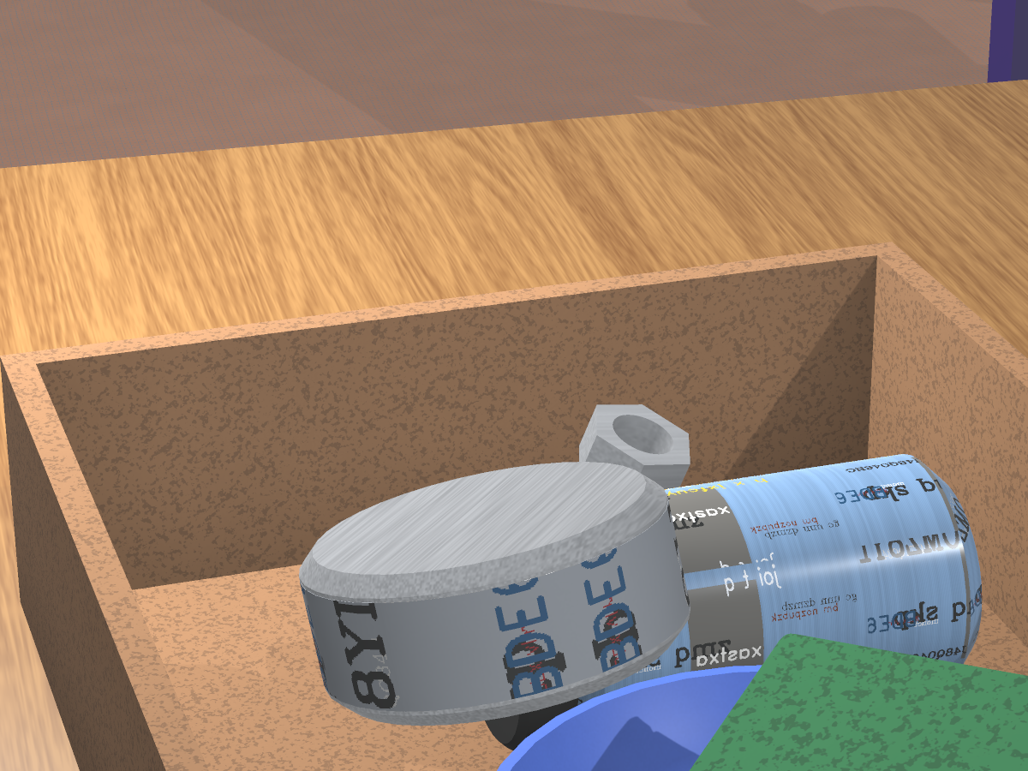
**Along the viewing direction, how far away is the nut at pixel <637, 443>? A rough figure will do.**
797 mm

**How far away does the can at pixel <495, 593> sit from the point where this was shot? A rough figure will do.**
644 mm

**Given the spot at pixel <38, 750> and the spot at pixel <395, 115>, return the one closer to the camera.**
the spot at pixel <38, 750>

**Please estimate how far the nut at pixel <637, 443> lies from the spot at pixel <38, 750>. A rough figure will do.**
174 mm

